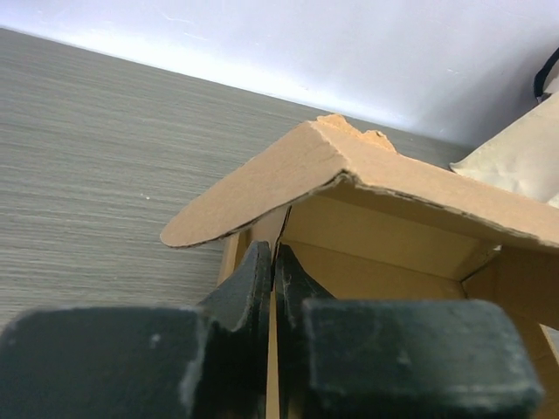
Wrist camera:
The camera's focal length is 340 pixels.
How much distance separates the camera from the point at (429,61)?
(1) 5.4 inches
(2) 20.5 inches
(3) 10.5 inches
2
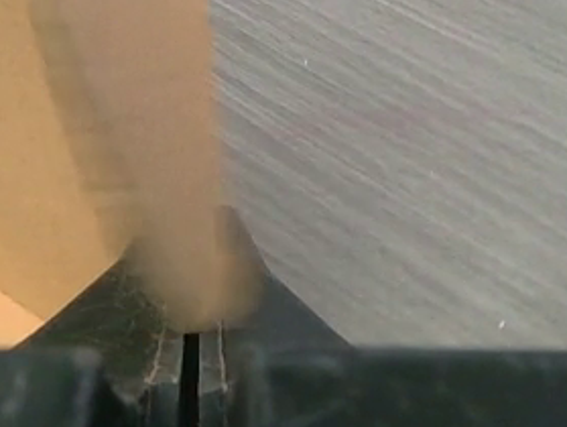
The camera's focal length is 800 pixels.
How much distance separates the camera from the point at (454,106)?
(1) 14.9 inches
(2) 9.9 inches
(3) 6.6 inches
1
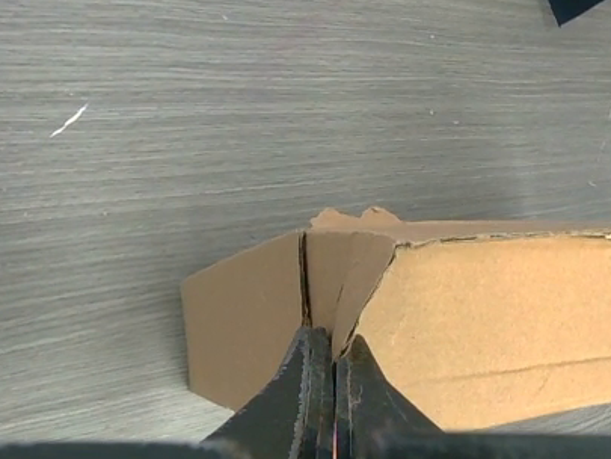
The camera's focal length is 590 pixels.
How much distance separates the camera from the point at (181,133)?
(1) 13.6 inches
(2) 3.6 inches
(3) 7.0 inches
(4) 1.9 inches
1
